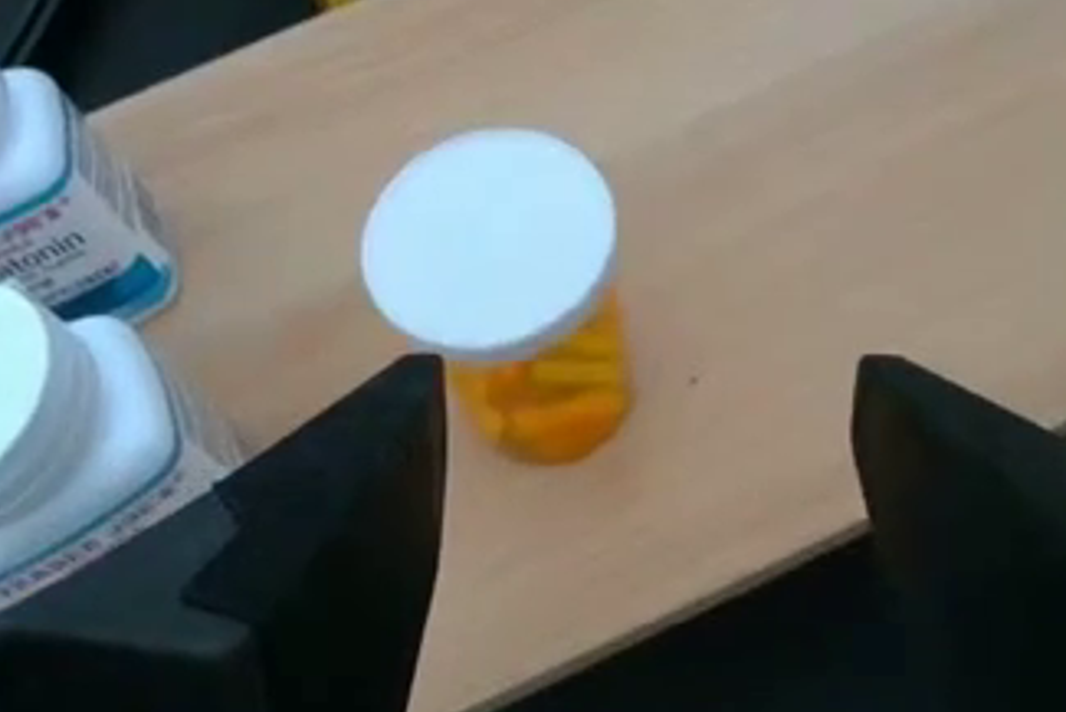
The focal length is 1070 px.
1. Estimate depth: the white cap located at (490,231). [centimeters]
18.3
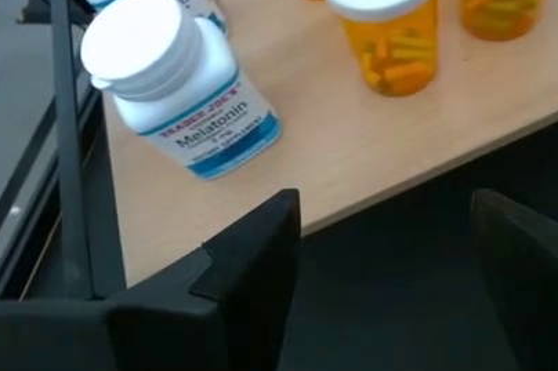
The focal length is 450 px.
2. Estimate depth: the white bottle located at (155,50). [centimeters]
14.9
